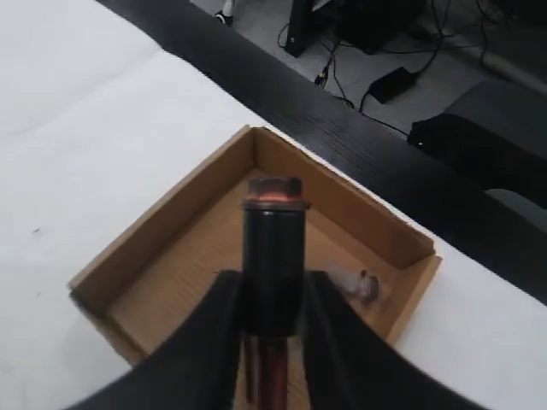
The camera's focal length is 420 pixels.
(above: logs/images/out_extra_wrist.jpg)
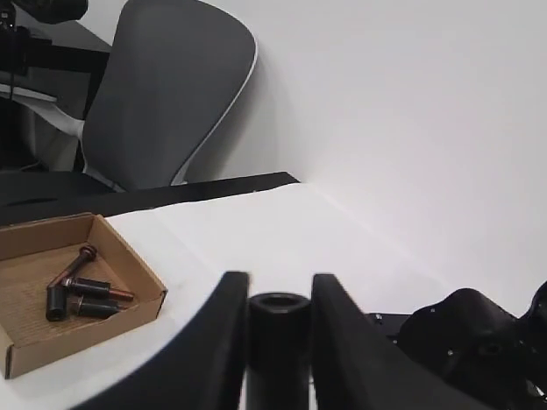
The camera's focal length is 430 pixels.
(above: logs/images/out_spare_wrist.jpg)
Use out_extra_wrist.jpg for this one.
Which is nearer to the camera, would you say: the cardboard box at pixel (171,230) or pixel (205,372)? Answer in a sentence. The nearer one is pixel (205,372).
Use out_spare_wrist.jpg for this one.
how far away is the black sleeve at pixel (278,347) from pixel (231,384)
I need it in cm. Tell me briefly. Approximately 2 cm.
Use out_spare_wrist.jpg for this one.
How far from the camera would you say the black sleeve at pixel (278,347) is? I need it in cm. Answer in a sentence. The depth is 10 cm.
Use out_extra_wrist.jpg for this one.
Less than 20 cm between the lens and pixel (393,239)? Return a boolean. False
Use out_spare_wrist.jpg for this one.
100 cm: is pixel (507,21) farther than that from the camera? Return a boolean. False
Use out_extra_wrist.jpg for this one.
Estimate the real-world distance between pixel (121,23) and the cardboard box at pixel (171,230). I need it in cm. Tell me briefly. 24 cm or so.
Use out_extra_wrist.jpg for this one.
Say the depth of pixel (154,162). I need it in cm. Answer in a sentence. Its depth is about 33 cm.
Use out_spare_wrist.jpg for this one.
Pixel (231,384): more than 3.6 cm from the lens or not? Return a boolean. True
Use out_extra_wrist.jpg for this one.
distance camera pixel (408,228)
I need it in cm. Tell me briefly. Estimated at 28 cm.
